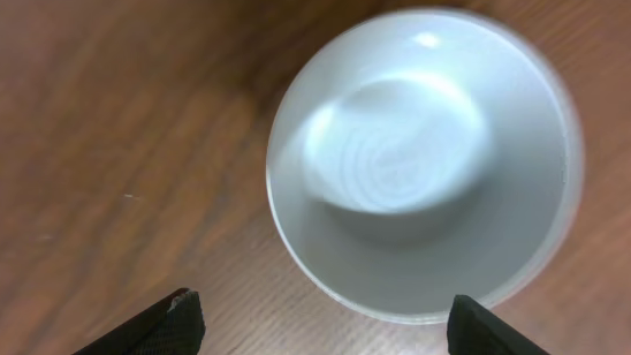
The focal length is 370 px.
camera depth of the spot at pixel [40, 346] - 19.8 centimetres
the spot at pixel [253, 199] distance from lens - 18.9 centimetres
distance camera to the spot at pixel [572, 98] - 18.1 centimetres
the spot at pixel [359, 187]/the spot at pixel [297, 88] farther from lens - The spot at pixel [359, 187]
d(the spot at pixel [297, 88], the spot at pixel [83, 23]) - 12.1 centimetres
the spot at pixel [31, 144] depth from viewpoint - 18.9 centimetres
